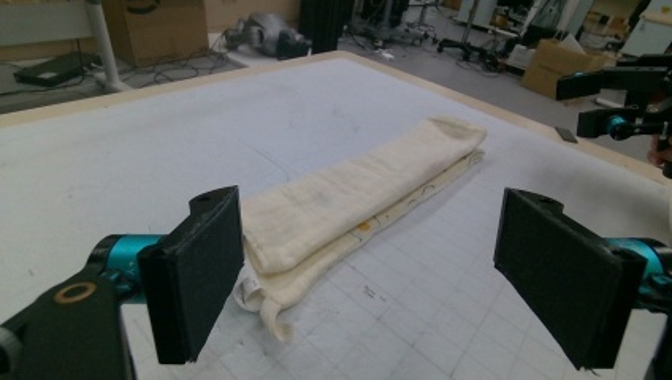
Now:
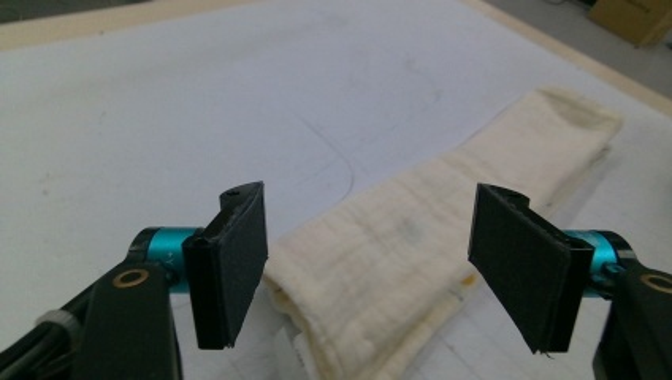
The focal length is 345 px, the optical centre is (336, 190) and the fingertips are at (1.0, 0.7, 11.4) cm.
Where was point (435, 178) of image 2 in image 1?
[342, 169]
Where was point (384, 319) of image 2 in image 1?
[301, 244]
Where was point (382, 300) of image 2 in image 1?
[300, 235]
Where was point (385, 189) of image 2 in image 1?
[306, 177]
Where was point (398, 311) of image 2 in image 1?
[310, 239]
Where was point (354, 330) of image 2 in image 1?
[281, 251]
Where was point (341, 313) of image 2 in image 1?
[270, 240]
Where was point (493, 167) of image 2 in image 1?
[386, 162]
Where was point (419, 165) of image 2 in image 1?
[333, 164]
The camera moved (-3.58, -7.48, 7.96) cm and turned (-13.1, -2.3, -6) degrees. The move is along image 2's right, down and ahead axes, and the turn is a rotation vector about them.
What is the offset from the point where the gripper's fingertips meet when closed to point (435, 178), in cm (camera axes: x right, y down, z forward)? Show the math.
Same point in image 1: (342, 169)
Lens distortion: small
With the camera's turn undone = (342, 169) rotated by (13.1, 2.3, 6) degrees = (363, 89)
Parallax in y = 89 - 178 = -89 px
Pixels from centre = 89 - 190 = -101 px
Depth = (focal length * move down - pixels from centre * move ahead) / parallax = (345 * (-7.48) - (-101) * 7.96) / (-89) = (-2580.6 - (-803.96)) / (-89) = -1776.64 / (-89) = 20.0 cm
Right of the camera = (x - centre x) * depth / focal length = (435 - 336) * 20.0 / 345 = 5.7 cm
Down from the camera = (y - centre y) * depth / focal length = (178 - 190) * 20.0 / 345 = -0.7 cm
Offset = (right, down, depth) - fingertips = (5.7, -0.7, 20.0) - (1.0, 0.7, 11.4) = (4.7, -1.4, 8.6) cm
Would closing now pinch that exact spot? no
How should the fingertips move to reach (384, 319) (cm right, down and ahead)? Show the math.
Same point in image 1: (301, 244)
Lens distortion: small
With the camera's turn undone = (301, 244) rotated by (13.1, 2.3, 6) degrees = (314, 162)
Parallax in y = 162 - 319 = -157 px
Pixels from centre = 162 - 190 = -28 px
Depth = (focal length * move down - pixels from centre * move ahead) / parallax = (345 * (-7.48) - (-28) * 7.96) / (-157) = (-2580.6 - (-222.88)) / (-157) = -2357.72 / (-157) = 15.0 cm
Right of the camera = (x - centre x) * depth / focal length = (384 - 336) * 15.0 / 345 = 2.1 cm
Down from the camera = (y - centre y) * depth / focal length = (319 - 190) * 15.0 / 345 = 5.6 cm
Offset = (right, down, depth) - fingertips = (2.1, 5.6, 15.0) - (1.0, 0.7, 11.4) = (1.1, 4.9, 3.6) cm
Would closing now pinch that exact spot? no
